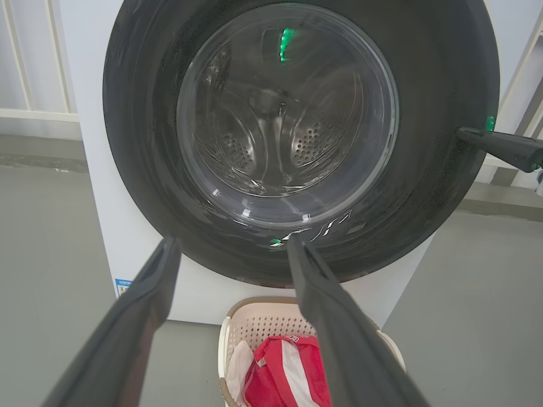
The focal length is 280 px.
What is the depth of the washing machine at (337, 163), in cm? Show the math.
Real span ≈ 55.0 cm
Edges: (88, 163), (481, 163)
Apparent span = 481 − 88 = 393 px
Distance from the camera = focal length × real span ÷ apparent span = 280 × 55.0 ÷ 393 = 39.2 cm
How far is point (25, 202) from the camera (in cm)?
102.2
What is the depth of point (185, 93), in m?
0.39
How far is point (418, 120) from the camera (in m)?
0.35
